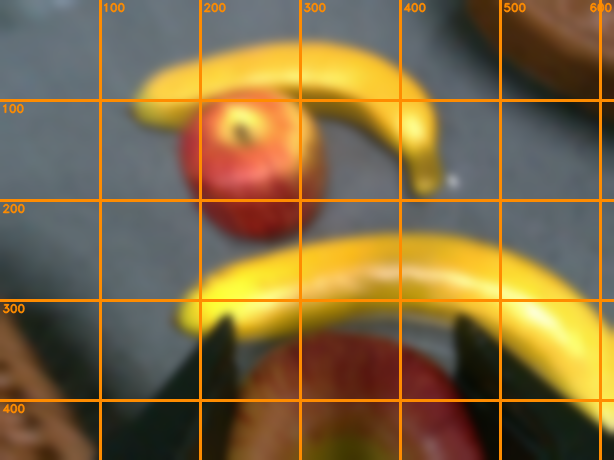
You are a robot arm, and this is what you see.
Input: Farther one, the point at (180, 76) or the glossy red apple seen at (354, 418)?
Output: point at (180, 76)
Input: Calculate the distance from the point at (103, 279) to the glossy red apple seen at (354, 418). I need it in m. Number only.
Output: 0.185
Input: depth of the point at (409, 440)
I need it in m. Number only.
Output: 0.076
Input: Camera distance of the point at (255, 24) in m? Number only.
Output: 0.322
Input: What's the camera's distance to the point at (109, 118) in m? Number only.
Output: 0.283
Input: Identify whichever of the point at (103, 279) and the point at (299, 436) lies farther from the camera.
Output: point at (103, 279)
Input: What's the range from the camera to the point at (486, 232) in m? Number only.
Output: 0.219
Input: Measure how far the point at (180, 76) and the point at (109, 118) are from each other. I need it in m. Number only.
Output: 0.071
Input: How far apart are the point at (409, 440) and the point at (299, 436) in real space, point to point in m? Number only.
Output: 0.020
